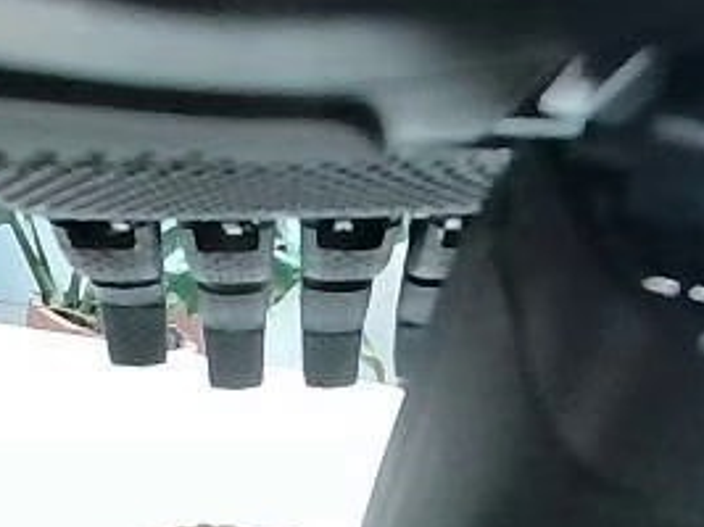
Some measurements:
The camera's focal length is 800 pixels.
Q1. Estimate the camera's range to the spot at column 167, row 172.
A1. 74 mm

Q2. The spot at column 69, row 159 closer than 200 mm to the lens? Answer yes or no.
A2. yes

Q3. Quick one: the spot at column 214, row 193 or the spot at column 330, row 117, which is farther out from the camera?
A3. the spot at column 214, row 193

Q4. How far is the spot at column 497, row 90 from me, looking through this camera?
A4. 57 mm

